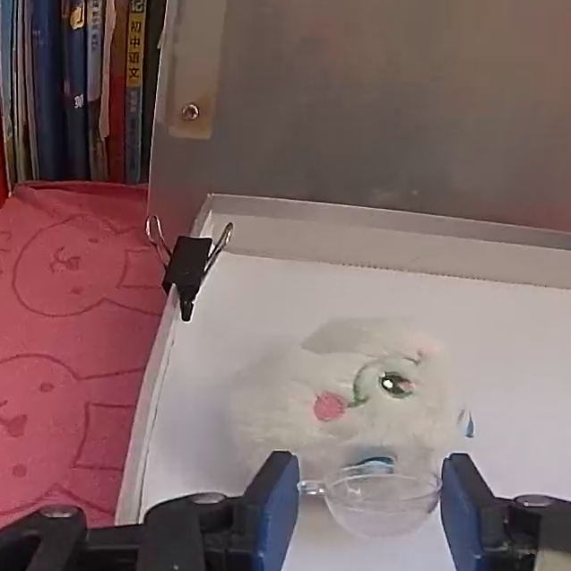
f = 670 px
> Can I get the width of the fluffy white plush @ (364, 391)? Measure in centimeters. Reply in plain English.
From the image, the width of the fluffy white plush @ (364, 391) is estimated at 7.7 cm.
